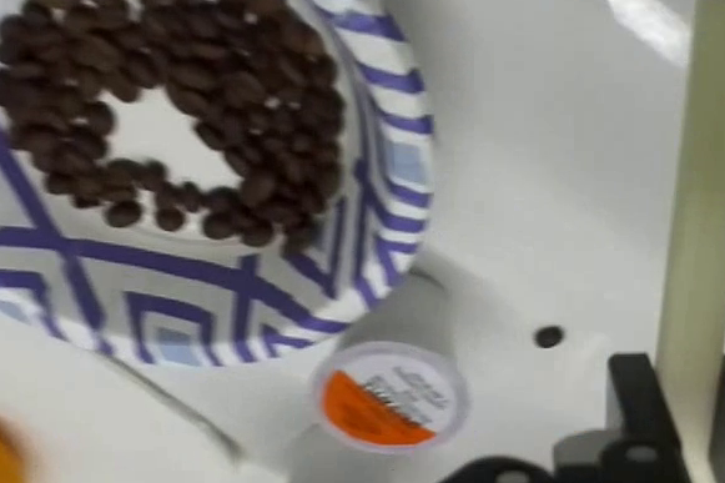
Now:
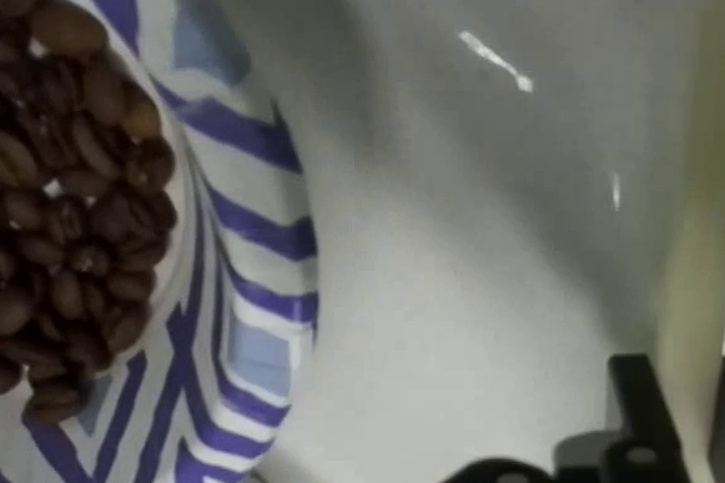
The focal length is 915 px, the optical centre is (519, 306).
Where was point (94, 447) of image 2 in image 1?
[326, 257]
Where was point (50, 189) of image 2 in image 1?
[272, 103]
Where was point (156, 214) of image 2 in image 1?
[333, 102]
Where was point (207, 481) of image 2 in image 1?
[395, 255]
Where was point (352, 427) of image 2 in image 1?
[483, 233]
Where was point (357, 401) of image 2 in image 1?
[481, 212]
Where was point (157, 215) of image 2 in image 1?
[334, 102]
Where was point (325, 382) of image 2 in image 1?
[457, 203]
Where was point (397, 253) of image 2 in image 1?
[481, 100]
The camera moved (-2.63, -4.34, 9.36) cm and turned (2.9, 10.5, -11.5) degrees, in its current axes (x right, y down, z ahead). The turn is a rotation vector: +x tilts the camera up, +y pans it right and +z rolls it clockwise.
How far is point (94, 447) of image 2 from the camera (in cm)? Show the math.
Match in image 1: (326, 257)
Lens distortion: small
Corrected for the turn = (326, 257) rotated by (-2.9, -10.5, 11.5) degrees = (154, 245)
Parallax in y = 245 − 447 = -202 px
Pixels from centre = 245 − 306 = -61 px
Depth = (focal length × move down − pixels from centre × move ahead) / parallax = (915 × (-4.34) − (-61) × 9.36) / (-202) = (-3971.1 − (-570.96)) / (-202) = -3400.14 / (-202) = 16.8 cm
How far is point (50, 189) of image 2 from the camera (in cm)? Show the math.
Match in image 1: (272, 103)
Lens distortion: small
Corrected for the turn = (272, 103) rotated by (-2.9, -10.5, 11.5) degrees = (131, 75)
Parallax in y = 75 − 189 = -114 px
Pixels from centre = 75 − 306 = -231 px
Depth = (focal length × move down − pixels from centre × move ahead) / parallax = (915 × (-4.34) − (-231) × 9.36) / (-114) = (-3971.1 − (-2162.16)) / (-114) = -1808.94 / (-114) = 15.9 cm
